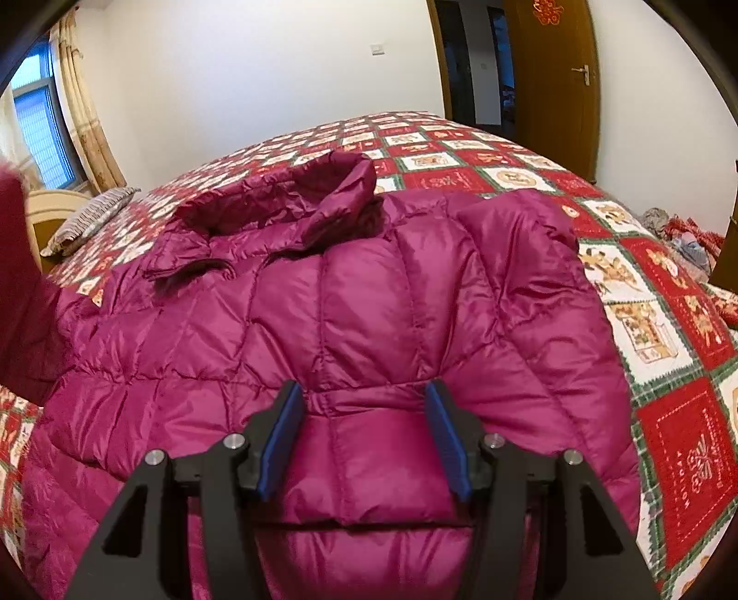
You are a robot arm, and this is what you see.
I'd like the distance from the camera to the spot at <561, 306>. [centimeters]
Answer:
11
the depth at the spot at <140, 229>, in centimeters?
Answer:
48
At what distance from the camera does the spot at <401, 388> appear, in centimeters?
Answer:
13
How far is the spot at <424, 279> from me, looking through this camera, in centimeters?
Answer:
15
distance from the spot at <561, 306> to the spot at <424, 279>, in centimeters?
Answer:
7
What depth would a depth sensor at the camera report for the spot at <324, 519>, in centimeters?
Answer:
8
